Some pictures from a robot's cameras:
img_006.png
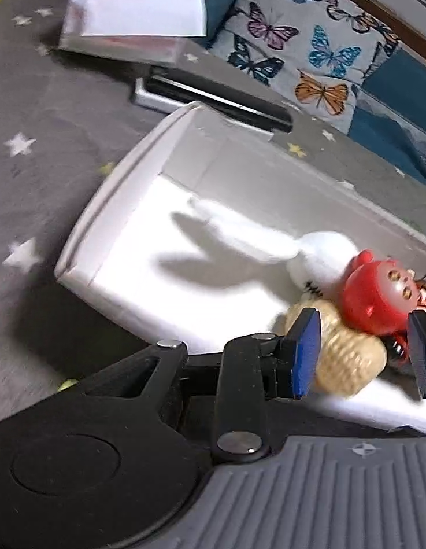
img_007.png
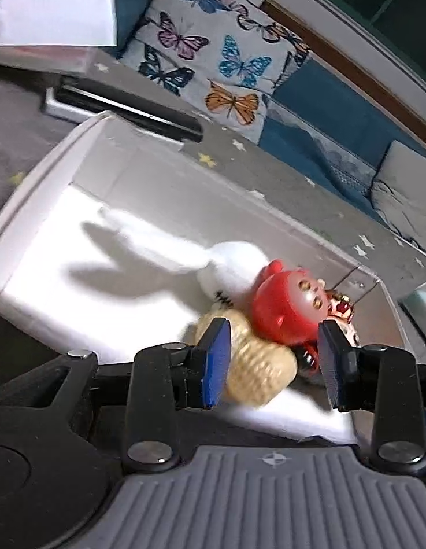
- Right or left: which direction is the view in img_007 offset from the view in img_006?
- Right
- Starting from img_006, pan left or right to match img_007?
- Right
